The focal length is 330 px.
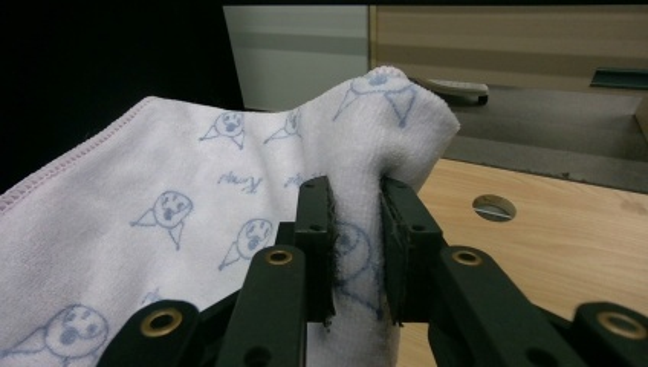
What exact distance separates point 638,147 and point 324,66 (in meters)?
1.361

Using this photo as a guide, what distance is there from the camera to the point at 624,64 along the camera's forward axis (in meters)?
1.062

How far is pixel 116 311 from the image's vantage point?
105 millimetres

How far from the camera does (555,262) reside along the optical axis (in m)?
0.340

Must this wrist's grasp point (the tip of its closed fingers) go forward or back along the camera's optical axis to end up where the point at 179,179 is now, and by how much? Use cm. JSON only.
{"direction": "forward", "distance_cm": 4.2}

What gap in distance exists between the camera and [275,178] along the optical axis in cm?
14.5

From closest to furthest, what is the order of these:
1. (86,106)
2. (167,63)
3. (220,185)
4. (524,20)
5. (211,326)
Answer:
(211,326) < (220,185) < (86,106) < (524,20) < (167,63)

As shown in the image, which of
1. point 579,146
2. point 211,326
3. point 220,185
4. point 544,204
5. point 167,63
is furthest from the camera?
point 579,146

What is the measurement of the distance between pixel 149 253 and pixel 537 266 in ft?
1.185

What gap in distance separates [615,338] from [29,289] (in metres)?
0.144

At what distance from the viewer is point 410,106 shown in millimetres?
93

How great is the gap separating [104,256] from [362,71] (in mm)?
1430

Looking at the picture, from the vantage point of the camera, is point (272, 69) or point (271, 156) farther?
point (272, 69)

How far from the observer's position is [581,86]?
3.762ft

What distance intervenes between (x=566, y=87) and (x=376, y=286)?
142.2 cm

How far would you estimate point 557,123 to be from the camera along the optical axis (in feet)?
5.184

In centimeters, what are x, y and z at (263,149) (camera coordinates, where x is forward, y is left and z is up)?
(16.2, 2.9, 1.7)

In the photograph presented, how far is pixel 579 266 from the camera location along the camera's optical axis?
333 millimetres

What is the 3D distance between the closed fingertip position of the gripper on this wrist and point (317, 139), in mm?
24

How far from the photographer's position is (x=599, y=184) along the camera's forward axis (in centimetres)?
123.6

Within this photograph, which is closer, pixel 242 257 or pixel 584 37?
pixel 242 257

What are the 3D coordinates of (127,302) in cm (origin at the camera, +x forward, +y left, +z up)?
(10.8, 6.4, -3.9)

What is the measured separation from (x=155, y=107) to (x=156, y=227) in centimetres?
7.7

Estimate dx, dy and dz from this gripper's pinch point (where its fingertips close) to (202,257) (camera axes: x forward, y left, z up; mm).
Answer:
(5, 52, -20)

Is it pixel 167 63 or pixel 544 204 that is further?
pixel 167 63

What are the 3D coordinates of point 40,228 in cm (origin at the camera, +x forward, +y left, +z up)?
(11.5, 9.8, -1.6)

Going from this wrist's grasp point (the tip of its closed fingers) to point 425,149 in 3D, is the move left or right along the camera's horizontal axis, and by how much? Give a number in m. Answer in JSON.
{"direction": "right", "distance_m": 0.020}
